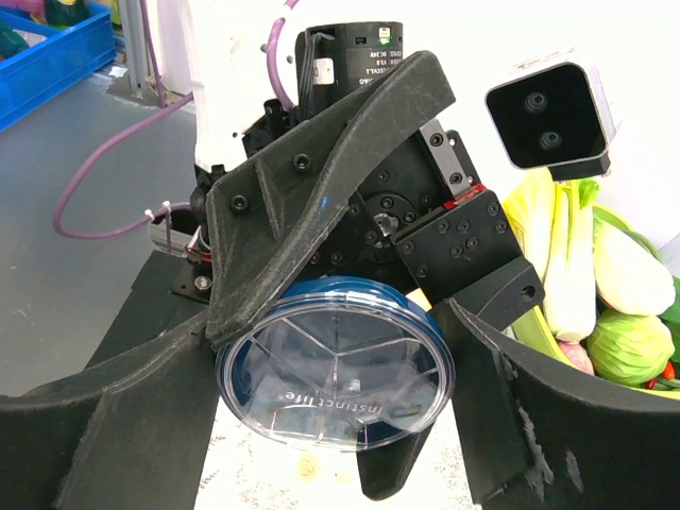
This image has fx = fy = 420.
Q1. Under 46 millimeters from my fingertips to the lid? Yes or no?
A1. yes

